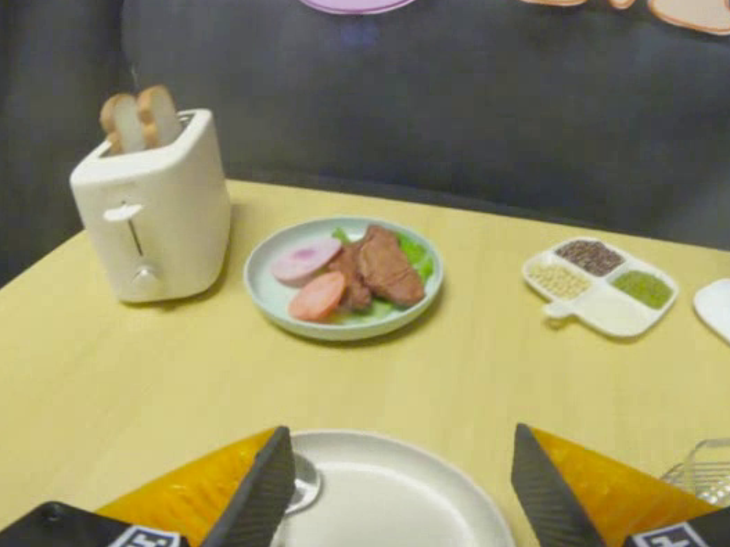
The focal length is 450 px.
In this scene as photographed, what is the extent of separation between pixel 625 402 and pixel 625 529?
0.307 meters

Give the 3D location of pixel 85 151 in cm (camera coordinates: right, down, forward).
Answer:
(-54.0, -25.5, 71.8)

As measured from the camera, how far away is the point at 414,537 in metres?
0.239

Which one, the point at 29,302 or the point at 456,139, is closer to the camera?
the point at 29,302

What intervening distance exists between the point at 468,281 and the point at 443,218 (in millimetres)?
160

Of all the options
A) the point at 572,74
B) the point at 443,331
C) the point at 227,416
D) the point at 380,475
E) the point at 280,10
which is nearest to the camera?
the point at 380,475

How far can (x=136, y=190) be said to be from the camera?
36.5cm

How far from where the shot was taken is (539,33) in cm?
49.5

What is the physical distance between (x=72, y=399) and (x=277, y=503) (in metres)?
0.332

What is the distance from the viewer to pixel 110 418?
1.073 feet

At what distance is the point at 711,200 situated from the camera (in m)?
0.537

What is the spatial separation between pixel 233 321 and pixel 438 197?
1.361 ft

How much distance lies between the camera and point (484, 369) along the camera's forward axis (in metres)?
0.377

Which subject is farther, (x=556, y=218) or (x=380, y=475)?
(x=556, y=218)

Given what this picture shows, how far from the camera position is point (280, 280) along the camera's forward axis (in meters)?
0.483

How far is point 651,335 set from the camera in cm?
38.8

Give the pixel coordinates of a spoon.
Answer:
[304, 485]

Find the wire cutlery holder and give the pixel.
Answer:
(729, 470)

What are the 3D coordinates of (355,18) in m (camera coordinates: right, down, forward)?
(-0.025, -0.421, 0.562)
